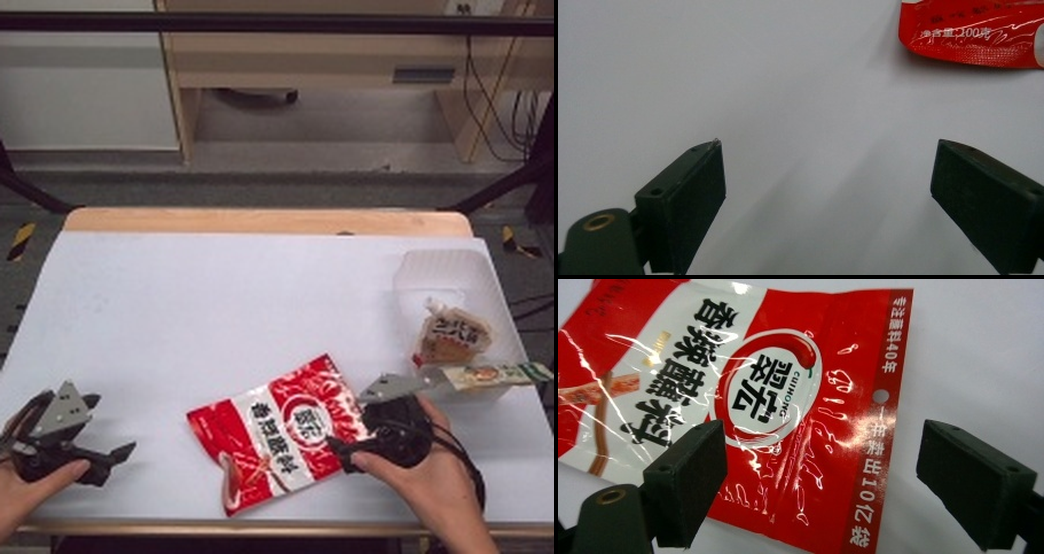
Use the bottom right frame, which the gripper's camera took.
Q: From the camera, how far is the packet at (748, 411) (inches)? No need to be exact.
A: The camera is 6 inches from the packet at (748, 411).
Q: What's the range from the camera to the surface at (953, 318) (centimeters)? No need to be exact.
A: Close to 17 centimeters.
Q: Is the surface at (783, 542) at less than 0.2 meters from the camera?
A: yes
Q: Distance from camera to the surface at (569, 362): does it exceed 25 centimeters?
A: no
